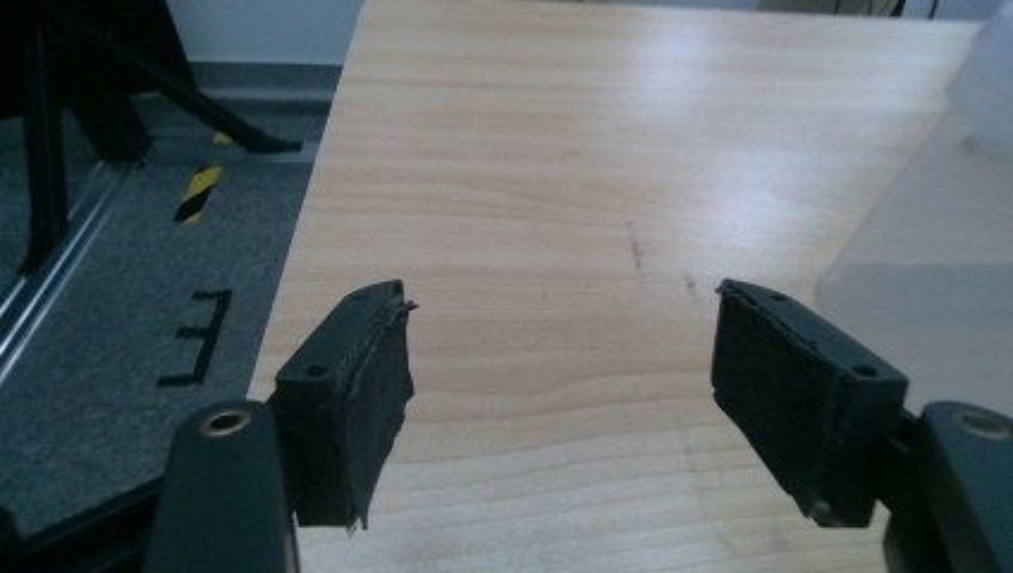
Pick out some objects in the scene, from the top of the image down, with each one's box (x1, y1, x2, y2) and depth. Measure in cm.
1. black metal stand: [19, 0, 301, 275]; 97.0 cm
2. translucent plastic container: [819, 2, 1013, 413]; 16.6 cm

